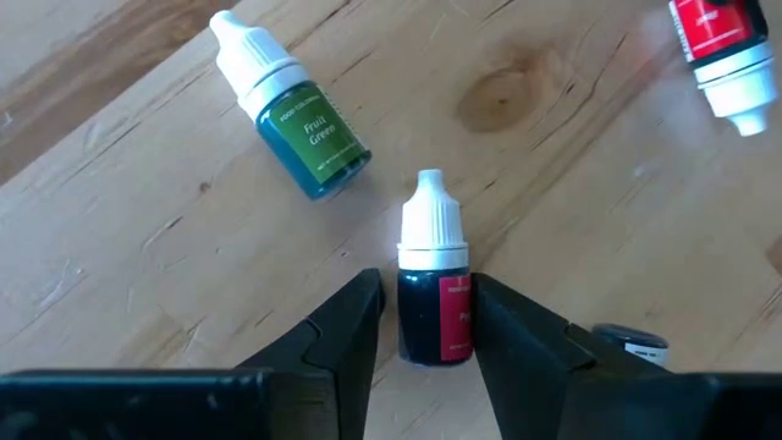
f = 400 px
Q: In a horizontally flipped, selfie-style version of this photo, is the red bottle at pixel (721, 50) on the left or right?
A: left
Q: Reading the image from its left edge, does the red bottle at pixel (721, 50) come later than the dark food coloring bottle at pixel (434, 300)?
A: yes
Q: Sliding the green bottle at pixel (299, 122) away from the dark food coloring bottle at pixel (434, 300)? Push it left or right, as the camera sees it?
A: left
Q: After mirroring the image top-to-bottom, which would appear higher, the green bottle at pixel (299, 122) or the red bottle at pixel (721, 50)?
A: the green bottle
